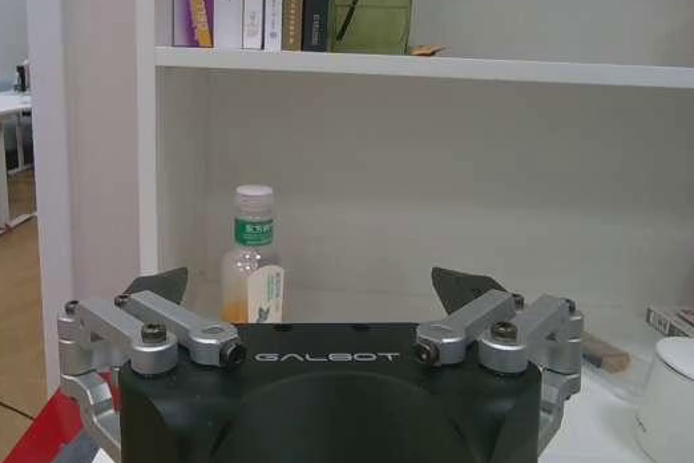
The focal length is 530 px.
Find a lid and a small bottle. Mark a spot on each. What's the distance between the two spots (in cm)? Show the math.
Lid: pixel (250, 196), depth ≈ 53.5 cm
Small bottle: pixel (253, 277), depth ≈ 53.6 cm
Offset in the image plane ≈ 8.3 cm
Depth offset = 53.6 - 53.5 = 0.1 cm
Total distance = √(offset in the image plane² + depth offset²) = √(8.3² + 0.1²) = 8.3 cm
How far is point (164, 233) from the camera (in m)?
0.551
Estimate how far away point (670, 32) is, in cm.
68.4
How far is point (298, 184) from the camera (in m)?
0.757
